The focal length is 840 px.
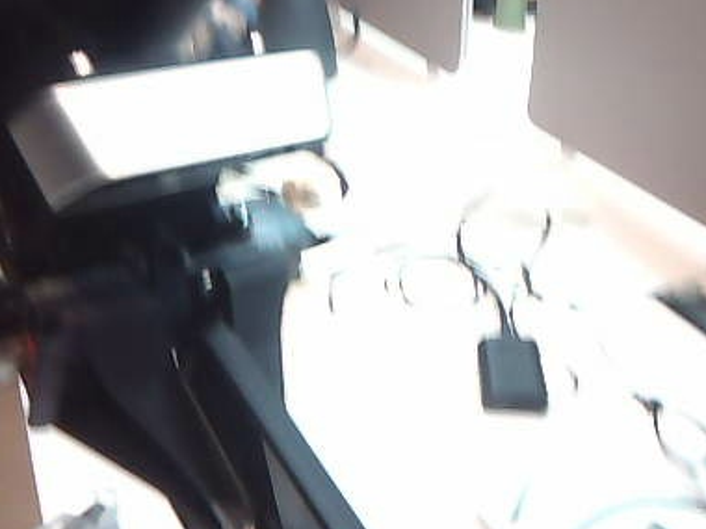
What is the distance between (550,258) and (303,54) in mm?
723

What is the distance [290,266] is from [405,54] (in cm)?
133.8

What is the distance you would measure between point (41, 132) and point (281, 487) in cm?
10.4

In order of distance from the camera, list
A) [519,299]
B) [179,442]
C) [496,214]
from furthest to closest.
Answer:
[496,214]
[519,299]
[179,442]

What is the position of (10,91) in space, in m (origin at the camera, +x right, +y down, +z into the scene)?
(-0.109, -0.056, 0.282)

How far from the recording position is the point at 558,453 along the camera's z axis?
642 millimetres

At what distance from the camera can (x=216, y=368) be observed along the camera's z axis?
24.8 centimetres

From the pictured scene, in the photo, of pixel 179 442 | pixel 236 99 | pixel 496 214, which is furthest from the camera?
pixel 496 214

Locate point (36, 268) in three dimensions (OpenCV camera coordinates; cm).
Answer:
(-9.1, 0.0, 26.0)

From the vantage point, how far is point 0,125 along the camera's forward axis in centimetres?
28.2

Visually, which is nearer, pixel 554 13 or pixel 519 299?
pixel 519 299

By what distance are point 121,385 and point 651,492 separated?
457mm

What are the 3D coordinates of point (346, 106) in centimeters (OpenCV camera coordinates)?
(-1.1, -24.6, 130.9)

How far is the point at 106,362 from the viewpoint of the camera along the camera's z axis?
248 mm

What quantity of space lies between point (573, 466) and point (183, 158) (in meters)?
0.492

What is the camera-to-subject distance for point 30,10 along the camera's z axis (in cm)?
27.2

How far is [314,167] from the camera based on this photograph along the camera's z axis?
3.606ft

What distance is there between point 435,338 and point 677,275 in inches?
11.62

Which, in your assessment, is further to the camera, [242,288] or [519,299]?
[519,299]

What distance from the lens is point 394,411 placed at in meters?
0.687

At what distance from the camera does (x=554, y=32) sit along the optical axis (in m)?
1.079

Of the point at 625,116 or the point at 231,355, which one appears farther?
the point at 625,116

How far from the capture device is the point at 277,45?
135.6 cm
